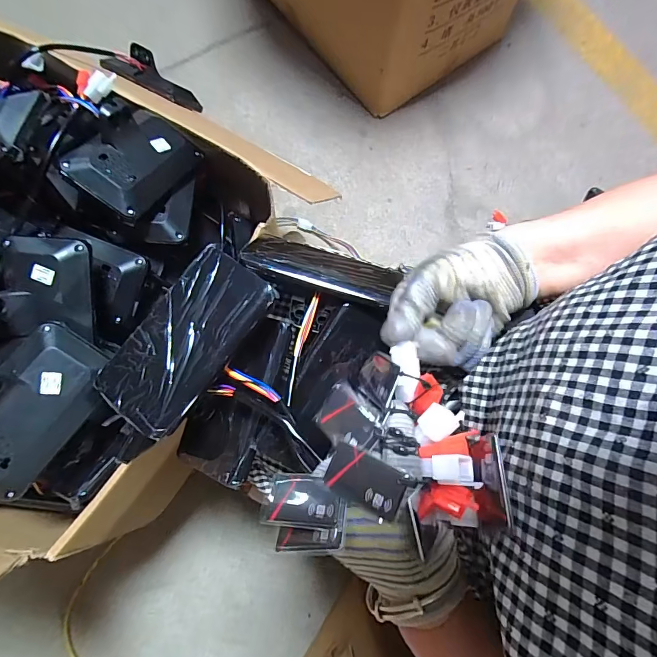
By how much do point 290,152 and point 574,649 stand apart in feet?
3.38

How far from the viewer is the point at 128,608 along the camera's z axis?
0.74 metres

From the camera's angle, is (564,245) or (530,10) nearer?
(564,245)

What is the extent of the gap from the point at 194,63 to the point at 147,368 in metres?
1.04

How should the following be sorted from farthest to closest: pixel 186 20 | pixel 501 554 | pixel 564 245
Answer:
pixel 186 20 > pixel 564 245 > pixel 501 554

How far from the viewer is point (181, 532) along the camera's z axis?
0.79 metres

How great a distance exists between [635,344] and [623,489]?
67 mm

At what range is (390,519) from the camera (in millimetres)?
235

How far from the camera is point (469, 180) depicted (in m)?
0.97

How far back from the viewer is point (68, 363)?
0.39 m

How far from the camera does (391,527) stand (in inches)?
9.21

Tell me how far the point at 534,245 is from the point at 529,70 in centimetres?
105.1

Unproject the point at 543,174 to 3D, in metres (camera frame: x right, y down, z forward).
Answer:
(0.543, -0.389, 0.996)

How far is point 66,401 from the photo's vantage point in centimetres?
38.8

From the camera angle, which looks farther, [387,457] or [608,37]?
[608,37]

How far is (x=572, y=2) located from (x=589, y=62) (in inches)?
9.75

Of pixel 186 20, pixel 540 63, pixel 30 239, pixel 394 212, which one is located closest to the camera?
pixel 30 239

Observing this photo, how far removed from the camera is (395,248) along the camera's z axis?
0.94 metres

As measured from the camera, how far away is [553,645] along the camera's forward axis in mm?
173

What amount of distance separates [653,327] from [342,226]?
79.4 cm

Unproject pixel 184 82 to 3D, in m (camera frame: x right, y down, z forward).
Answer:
(-0.379, -0.645, 1.033)

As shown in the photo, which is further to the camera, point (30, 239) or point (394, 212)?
point (394, 212)

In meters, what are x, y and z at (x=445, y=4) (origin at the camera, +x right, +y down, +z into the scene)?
(0.236, -0.654, 0.795)
